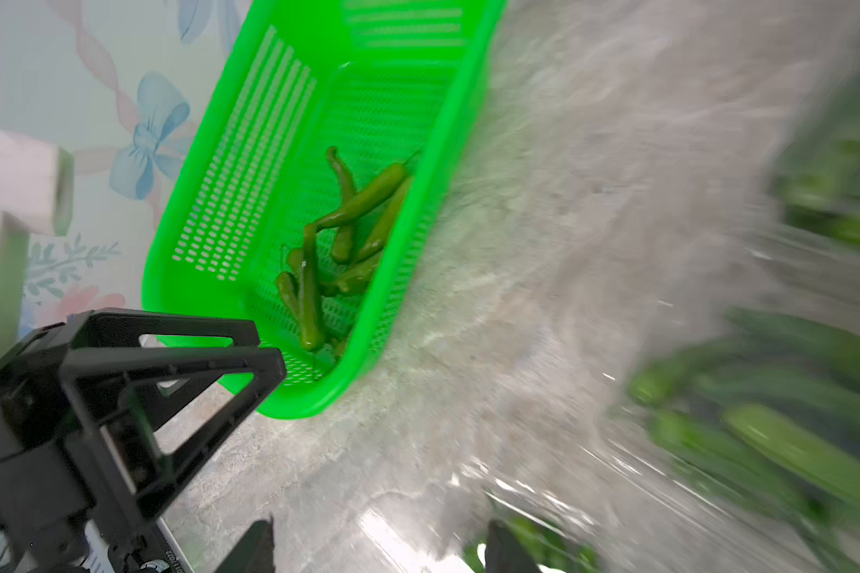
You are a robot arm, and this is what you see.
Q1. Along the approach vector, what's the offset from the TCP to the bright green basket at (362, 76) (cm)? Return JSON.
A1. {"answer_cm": 42.6}

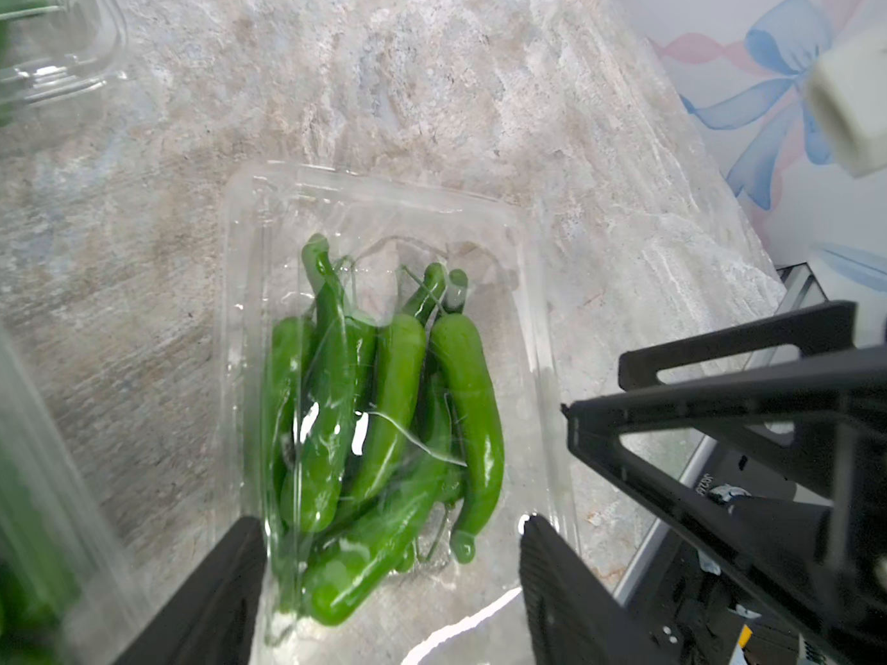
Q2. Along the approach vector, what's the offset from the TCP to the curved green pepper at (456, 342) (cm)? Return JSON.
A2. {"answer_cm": 9.8}

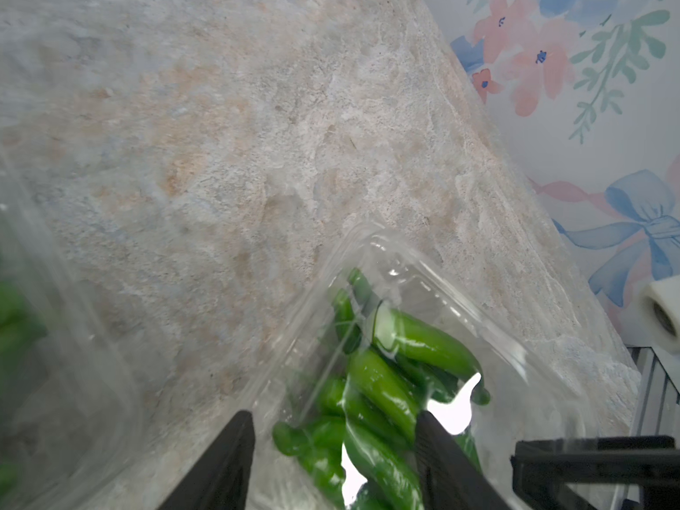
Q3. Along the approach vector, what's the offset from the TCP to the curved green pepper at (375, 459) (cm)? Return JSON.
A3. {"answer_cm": 2.2}

